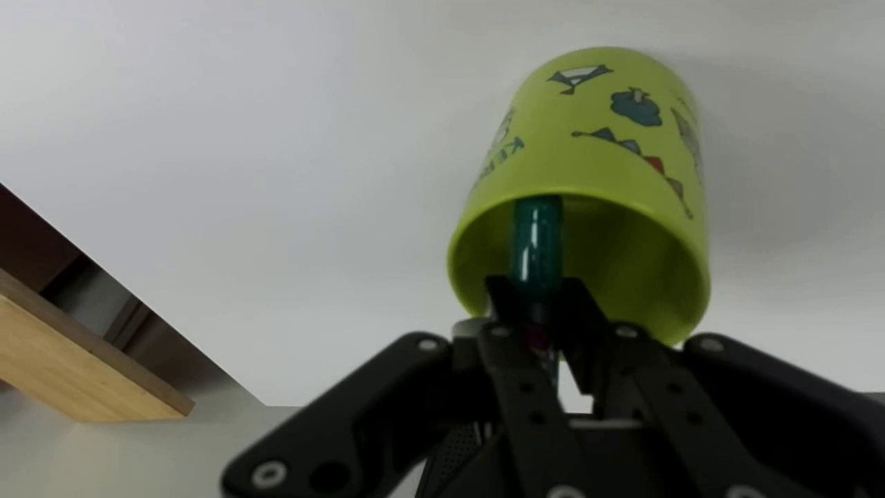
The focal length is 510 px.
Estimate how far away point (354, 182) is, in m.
0.30
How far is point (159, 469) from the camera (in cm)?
103.2
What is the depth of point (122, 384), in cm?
93.3
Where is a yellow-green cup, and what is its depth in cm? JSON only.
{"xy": [594, 144], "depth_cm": 16.3}
